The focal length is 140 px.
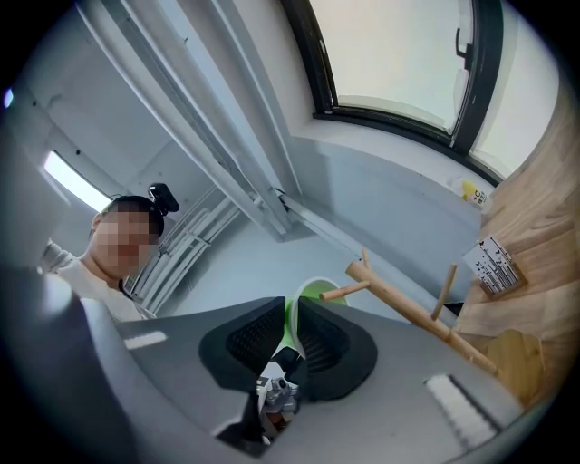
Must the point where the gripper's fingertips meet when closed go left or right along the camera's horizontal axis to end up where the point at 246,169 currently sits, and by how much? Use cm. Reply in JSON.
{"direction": "left", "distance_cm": 32.7}

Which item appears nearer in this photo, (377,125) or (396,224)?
(377,125)

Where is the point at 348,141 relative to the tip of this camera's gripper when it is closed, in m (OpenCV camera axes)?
(0.291, -0.503, 0.496)

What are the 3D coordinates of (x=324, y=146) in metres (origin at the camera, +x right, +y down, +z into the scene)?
(0.179, -0.465, 0.685)

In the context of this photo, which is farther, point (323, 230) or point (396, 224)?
point (323, 230)

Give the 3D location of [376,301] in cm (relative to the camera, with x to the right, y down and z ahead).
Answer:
(82.3, 70.6, 113.4)

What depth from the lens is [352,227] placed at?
1243mm

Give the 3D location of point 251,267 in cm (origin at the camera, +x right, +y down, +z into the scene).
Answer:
(-55.0, 50.9, 174.5)

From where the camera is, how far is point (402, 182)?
19.74 inches

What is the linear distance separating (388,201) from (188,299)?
2891mm

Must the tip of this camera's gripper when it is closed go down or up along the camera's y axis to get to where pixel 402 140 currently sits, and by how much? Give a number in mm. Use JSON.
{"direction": "up", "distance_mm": 509}

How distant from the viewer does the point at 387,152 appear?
0.50 meters

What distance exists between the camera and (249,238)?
77.23 inches

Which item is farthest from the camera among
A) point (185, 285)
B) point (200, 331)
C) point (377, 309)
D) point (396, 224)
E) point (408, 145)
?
point (185, 285)

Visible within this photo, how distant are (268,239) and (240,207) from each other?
2.724 feet

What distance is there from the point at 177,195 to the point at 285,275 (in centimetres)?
193.6

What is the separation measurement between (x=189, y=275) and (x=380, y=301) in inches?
111.16

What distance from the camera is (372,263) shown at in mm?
916

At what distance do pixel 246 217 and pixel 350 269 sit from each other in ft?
7.23

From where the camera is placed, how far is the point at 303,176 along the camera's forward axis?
116.4cm

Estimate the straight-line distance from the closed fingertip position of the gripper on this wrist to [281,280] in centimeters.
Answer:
155.3

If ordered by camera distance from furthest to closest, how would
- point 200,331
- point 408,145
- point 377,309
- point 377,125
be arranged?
point 377,309 → point 377,125 → point 408,145 → point 200,331

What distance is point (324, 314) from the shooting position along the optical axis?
0.250 feet

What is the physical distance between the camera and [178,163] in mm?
1441

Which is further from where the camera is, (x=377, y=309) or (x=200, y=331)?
(x=377, y=309)

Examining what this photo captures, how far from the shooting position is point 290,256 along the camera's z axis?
5.426ft

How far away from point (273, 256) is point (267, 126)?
1410 mm
